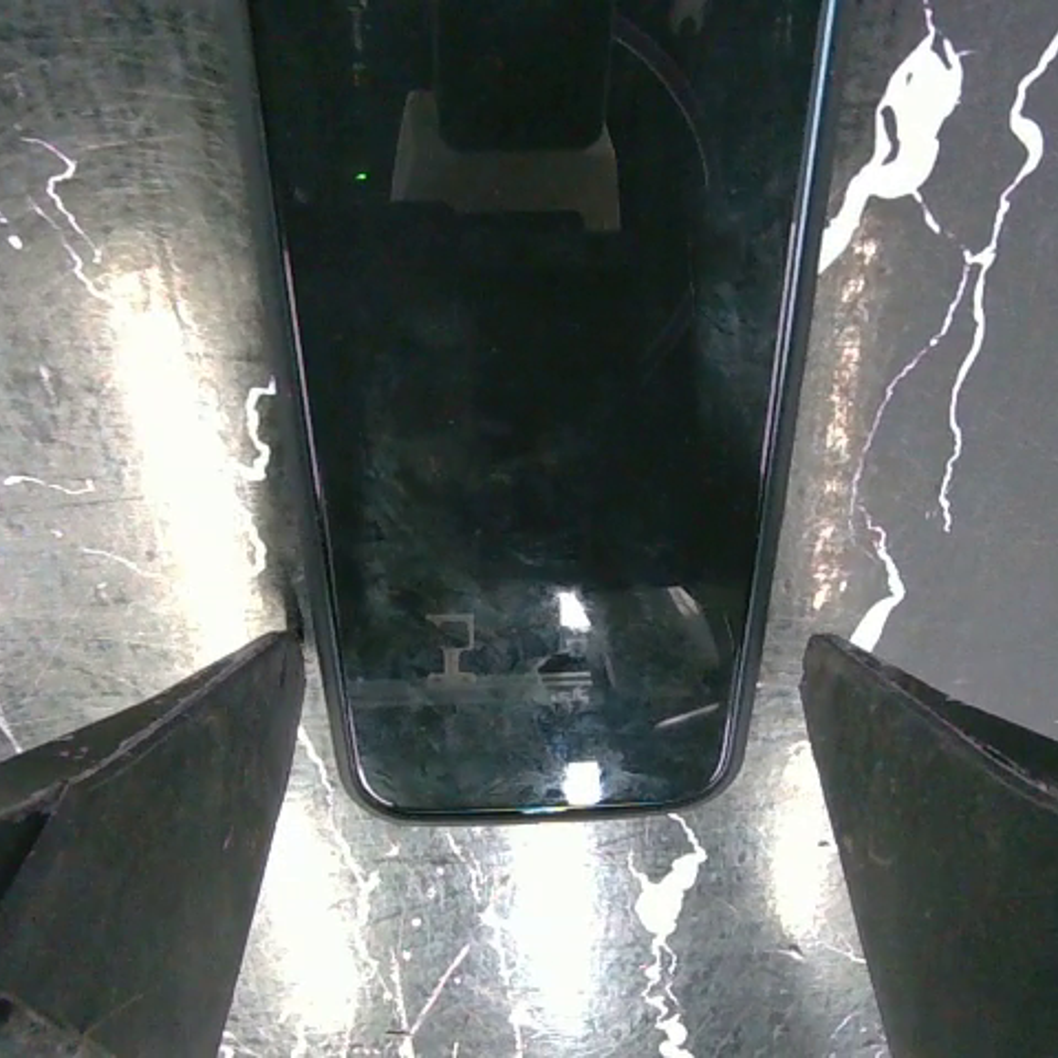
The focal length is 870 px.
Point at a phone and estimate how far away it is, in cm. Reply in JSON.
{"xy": [547, 298], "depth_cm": 12.1}
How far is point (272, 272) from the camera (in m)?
0.118
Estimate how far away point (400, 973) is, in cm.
20.2
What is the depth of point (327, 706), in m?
0.152
